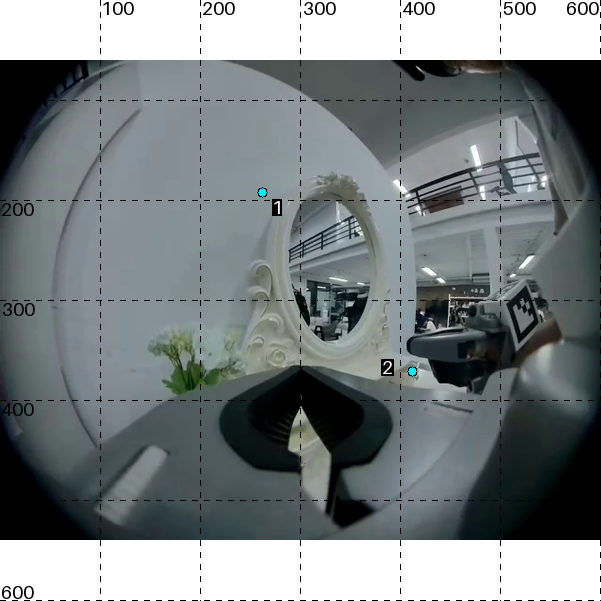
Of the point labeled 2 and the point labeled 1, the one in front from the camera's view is the point labeled 1.
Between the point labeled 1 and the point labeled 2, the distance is 862 mm.
